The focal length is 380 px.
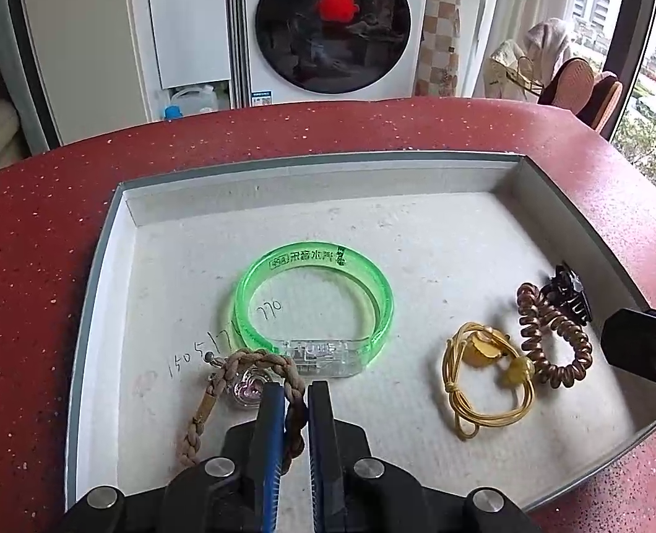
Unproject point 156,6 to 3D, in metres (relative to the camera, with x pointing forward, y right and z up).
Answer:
(0.866, -0.487, 0.796)

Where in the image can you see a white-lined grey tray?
(96,343)

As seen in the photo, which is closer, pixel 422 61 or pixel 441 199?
pixel 441 199

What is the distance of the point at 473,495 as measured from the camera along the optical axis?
67mm

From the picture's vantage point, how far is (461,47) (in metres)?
1.26

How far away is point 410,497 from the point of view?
67 mm

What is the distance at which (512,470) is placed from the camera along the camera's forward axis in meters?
0.14

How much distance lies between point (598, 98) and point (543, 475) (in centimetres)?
102.6

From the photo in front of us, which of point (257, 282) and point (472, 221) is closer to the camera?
point (257, 282)

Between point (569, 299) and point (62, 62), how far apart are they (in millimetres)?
1025

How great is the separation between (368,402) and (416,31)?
51.44 inches

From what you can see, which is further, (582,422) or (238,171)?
(238,171)

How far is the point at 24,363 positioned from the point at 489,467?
24.2cm

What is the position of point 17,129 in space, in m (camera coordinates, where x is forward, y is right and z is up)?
(0.714, -0.808, 0.389)

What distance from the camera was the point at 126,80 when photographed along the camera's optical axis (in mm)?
749

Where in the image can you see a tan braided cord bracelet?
(226, 398)

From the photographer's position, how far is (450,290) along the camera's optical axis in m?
0.20

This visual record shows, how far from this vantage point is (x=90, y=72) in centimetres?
69.7

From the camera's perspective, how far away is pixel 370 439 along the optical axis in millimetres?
146

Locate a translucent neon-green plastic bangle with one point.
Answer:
[313, 299]
